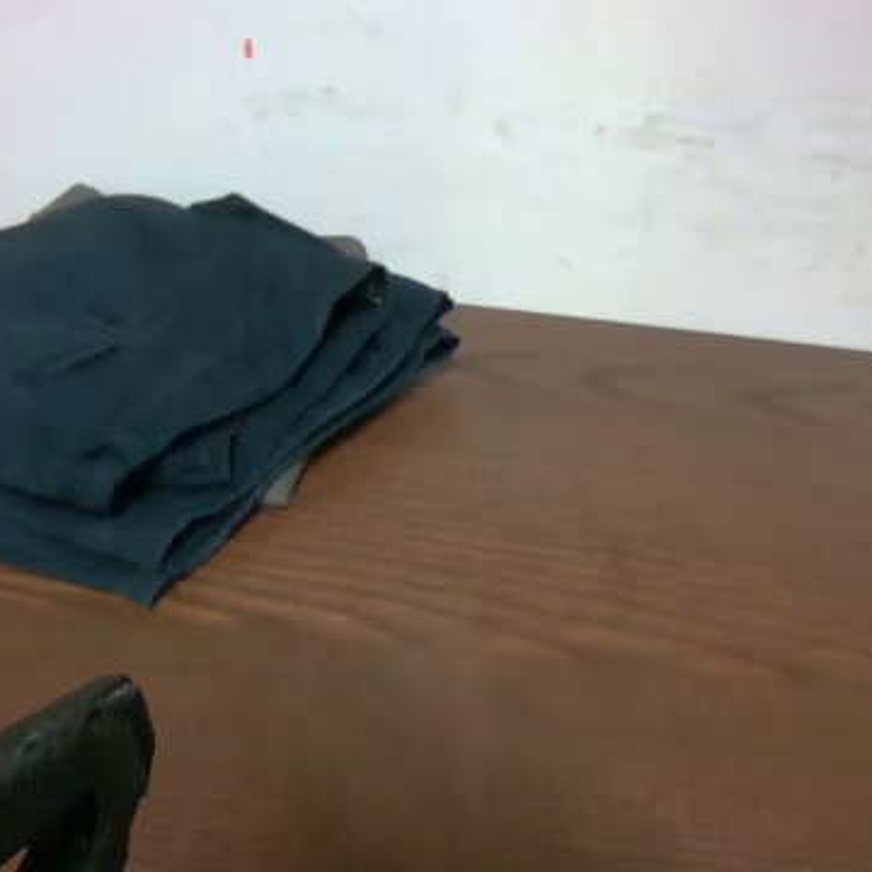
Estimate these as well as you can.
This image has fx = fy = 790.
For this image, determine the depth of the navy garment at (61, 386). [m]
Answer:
0.376m
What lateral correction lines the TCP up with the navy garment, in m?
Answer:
0.223m to the left
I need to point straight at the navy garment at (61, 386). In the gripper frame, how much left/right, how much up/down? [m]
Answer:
0.223m to the left; 0.071m down
